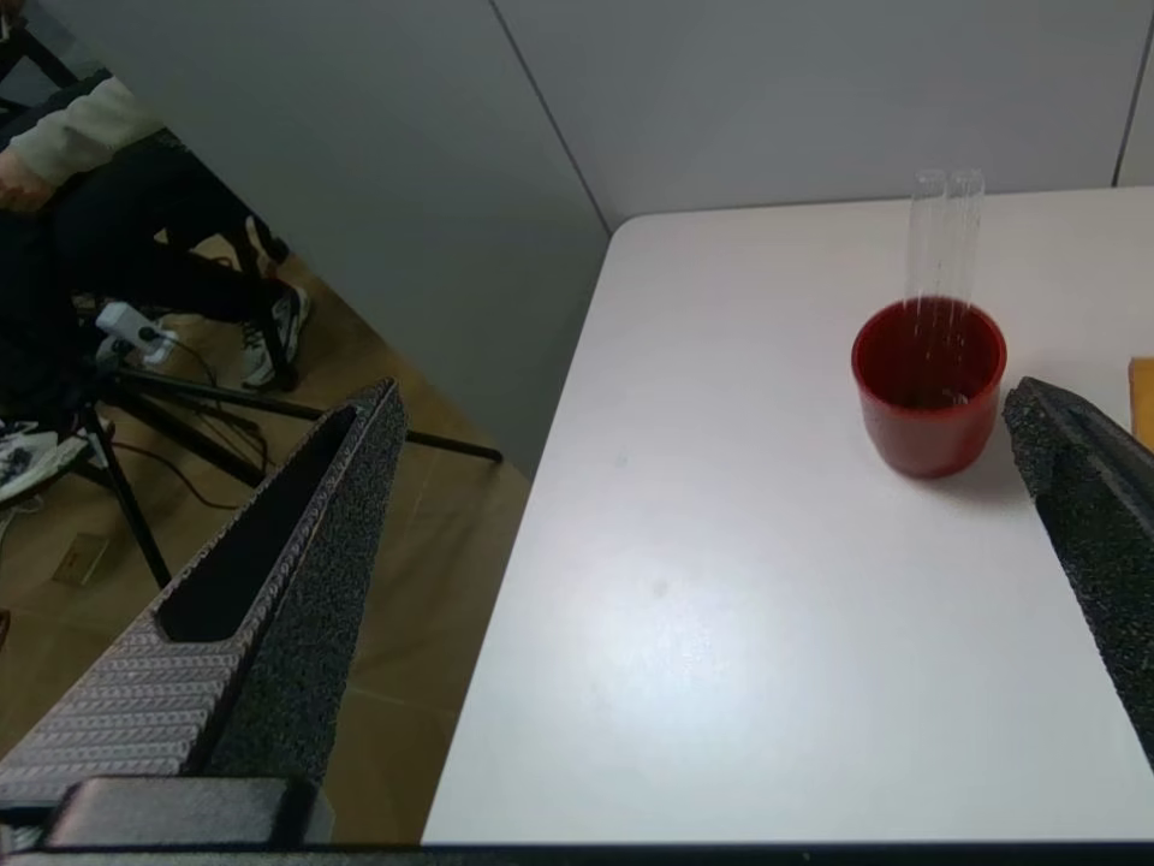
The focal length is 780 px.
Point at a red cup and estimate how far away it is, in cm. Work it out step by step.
Location: (928, 374)
Endpoints: (919, 299), (949, 474)
Size in the image = √((949 − 919)² + (474 − 299)²) = 178 px
Actual size ≈ 10.7 cm
Depth = focal length × actual size ÷ size in the image = 780 × 10.7 ÷ 178 = 46.9 cm
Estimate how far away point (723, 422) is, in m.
0.56
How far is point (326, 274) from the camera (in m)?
0.93
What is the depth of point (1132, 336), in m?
0.50
